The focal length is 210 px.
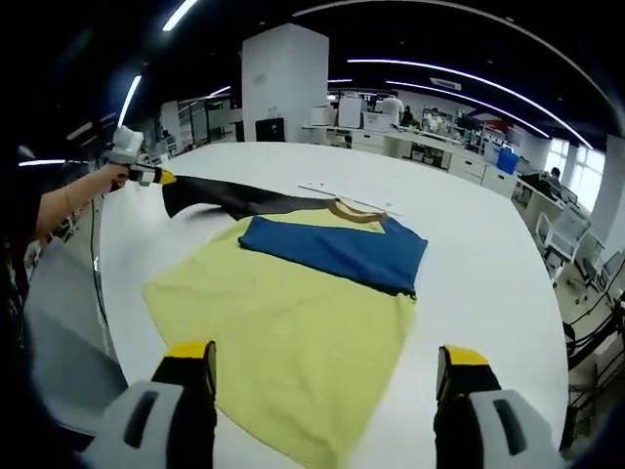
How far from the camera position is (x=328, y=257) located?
31.6cm

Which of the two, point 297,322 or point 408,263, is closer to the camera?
point 297,322

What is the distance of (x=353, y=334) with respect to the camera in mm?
219

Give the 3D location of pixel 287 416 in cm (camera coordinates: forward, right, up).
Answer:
(14.4, -3.3, -15.4)

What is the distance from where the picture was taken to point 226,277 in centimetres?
28.3

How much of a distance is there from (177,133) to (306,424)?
6.884m

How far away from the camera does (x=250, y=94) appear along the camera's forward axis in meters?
2.350

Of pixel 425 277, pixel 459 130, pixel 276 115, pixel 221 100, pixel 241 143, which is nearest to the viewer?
pixel 425 277

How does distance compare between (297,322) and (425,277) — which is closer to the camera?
(297,322)

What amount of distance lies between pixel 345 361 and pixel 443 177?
2.827 ft

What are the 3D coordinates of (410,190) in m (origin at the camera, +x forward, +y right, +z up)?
(0.576, 0.270, 0.188)

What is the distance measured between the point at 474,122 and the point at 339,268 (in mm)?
6252

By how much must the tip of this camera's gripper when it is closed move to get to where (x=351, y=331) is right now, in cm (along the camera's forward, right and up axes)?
(9.4, 2.1, -3.7)

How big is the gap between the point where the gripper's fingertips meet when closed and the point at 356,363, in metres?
0.092

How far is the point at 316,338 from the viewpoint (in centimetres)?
21.5

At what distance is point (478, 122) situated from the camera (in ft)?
11.538

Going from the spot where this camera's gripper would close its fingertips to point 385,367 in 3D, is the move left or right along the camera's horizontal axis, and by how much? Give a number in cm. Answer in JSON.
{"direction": "right", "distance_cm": 5.4}

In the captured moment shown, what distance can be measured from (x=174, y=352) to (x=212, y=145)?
6.758 feet

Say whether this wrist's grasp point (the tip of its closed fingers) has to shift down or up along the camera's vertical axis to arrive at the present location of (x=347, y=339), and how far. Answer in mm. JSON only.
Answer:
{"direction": "down", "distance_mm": 43}

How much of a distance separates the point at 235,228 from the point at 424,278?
350 millimetres

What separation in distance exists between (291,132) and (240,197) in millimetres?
2661

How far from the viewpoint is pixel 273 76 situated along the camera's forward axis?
6.805ft

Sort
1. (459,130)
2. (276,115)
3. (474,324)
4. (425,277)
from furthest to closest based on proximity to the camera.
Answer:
(459,130)
(276,115)
(425,277)
(474,324)

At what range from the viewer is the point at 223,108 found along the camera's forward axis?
4613mm

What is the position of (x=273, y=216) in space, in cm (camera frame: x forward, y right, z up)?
(41.5, -10.2, 7.2)

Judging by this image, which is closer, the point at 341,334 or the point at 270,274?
the point at 341,334

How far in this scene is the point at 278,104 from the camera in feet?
7.546
